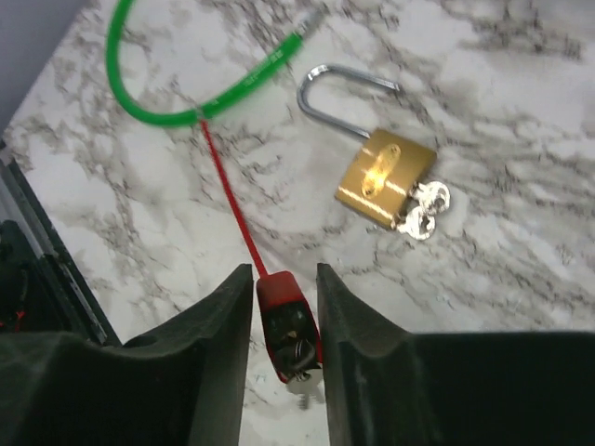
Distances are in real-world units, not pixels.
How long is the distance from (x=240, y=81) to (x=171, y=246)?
157 millimetres

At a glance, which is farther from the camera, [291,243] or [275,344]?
[291,243]

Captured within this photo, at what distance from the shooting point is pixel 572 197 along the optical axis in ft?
0.66

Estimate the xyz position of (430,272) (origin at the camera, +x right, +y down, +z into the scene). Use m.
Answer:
(0.081, 0.030, 0.226)

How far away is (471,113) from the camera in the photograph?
235 mm

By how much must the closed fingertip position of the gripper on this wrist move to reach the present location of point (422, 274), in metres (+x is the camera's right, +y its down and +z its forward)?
(0.083, 0.011, 0.079)

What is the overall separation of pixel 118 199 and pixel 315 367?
0.32m

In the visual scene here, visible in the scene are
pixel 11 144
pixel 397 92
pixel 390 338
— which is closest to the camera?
pixel 390 338

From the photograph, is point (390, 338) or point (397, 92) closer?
point (390, 338)

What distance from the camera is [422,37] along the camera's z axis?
261 millimetres

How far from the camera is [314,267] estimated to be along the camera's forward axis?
0.857 feet

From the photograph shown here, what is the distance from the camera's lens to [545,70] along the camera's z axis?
0.724ft

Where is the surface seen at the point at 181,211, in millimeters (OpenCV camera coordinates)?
(-107, -12, 330)

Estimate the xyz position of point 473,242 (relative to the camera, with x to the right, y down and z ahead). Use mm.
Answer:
(105, 11, 219)

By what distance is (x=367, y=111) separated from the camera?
26.8 centimetres

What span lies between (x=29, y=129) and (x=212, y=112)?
0.33 metres

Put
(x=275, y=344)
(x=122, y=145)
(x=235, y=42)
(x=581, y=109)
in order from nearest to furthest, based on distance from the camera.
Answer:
1. (x=275, y=344)
2. (x=581, y=109)
3. (x=235, y=42)
4. (x=122, y=145)

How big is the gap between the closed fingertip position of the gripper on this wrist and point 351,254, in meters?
0.11

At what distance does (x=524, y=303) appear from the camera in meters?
0.20

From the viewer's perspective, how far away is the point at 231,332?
9.5 cm

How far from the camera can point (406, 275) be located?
23.2cm

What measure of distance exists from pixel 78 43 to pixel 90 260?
0.30 m

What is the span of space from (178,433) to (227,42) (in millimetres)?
360

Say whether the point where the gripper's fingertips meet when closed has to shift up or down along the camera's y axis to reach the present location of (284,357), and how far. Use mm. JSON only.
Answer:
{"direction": "down", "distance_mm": 25}

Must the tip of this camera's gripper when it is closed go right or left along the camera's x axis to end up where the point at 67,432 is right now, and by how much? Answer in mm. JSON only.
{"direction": "left", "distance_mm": 16}

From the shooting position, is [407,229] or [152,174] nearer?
[407,229]

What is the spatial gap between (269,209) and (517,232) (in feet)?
0.56
